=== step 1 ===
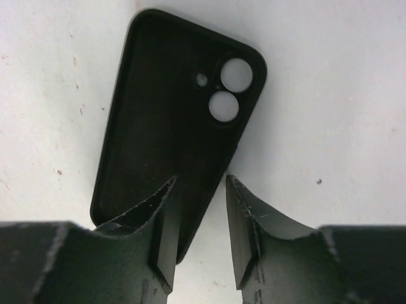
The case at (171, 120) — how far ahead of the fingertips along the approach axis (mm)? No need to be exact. about 27 millimetres
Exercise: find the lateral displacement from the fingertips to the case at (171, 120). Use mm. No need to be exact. left by 19 millimetres
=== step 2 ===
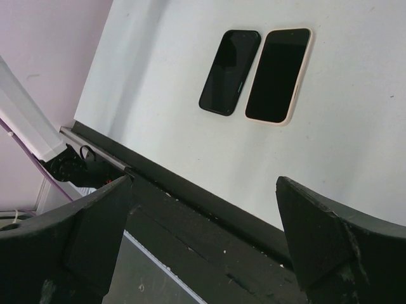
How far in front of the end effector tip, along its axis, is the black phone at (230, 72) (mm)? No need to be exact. about 295 millimetres
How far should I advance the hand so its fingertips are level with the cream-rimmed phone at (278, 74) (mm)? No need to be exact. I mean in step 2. about 246 millimetres
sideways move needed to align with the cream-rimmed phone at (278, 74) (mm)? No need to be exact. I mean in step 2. right by 111 millimetres
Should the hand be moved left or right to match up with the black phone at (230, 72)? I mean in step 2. right
